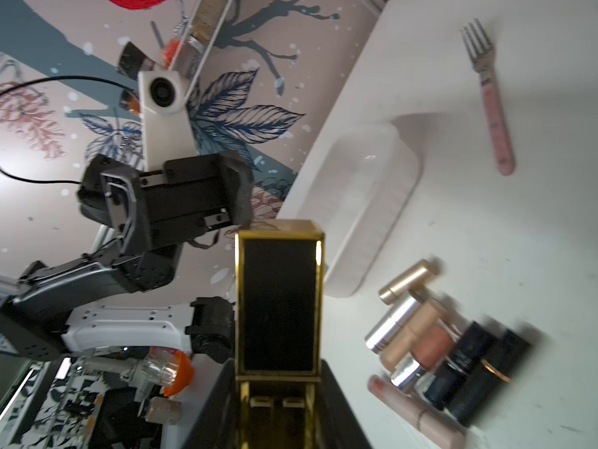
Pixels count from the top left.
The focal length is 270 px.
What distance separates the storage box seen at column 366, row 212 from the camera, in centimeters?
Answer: 34.3 cm
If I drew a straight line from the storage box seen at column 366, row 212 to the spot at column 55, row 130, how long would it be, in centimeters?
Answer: 69.1 cm
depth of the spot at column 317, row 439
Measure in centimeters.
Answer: 8.1 cm
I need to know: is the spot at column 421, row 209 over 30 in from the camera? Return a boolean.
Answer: false
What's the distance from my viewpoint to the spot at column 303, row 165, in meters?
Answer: 0.710 m
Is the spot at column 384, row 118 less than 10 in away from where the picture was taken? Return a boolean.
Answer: false
